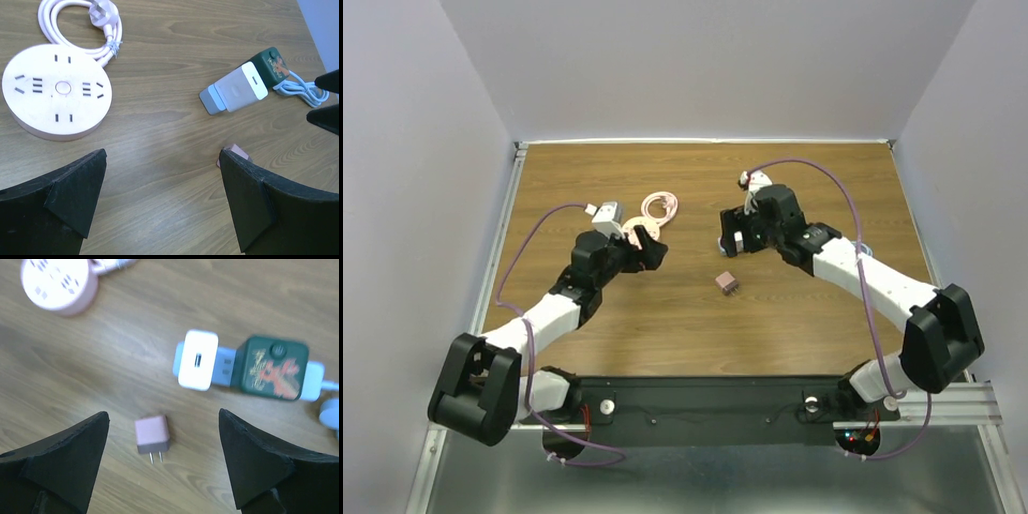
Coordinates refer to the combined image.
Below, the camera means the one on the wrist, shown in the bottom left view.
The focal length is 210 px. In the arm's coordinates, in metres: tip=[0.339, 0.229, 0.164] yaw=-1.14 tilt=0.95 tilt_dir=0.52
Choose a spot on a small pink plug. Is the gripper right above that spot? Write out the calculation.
Small pink plug: at (152, 434)
Going straight down, the gripper lands at: (180, 408)
Error right in the picture: about -0.032 m
Error up in the picture: about -0.031 m
Picture right, in the arm's axes = (cos(yaw), sin(yaw)) = (cos(-1.14), sin(-1.14)) = (0.418, -0.909)
Picture up, in the arm's axes = (-sin(yaw), cos(yaw)) = (0.909, 0.418)
Move = error right * picture right + error up * picture up = -0.032 * (0.418, -0.909) + (-0.031) * (0.909, 0.418) = (-0.042, 0.016) m
Goal = tip + move = (0.339, 0.229) + (-0.042, 0.016) = (0.297, 0.245) m
Length of the move = sqrt((-0.042)^2 + 0.016^2) = 0.045 m
Lined up (within 0.02 m)? 0.045 >= 0.02, so no
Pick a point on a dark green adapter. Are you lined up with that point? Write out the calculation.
Dark green adapter: at (272, 368)
Going straight down, the gripper lands at: (180, 408)
Error right in the picture: about 0.093 m
Error up in the picture: about 0.039 m
Picture right, in the arm's axes = (cos(yaw), sin(yaw)) = (cos(-1.14), sin(-1.14)) = (0.418, -0.909)
Picture up, in the arm's axes = (-sin(yaw), cos(yaw)) = (0.909, 0.418)
Move = error right * picture right + error up * picture up = 0.093 * (0.418, -0.909) + 0.039 * (0.909, 0.418) = (0.074, -0.068) m
Goal = tip + move = (0.339, 0.229) + (0.074, -0.068) = (0.413, 0.161) m
Length of the move = sqrt(0.074^2 + (-0.068)^2) = 0.100 m
Lined up (within 0.02 m)? 0.100 >= 0.02, so no
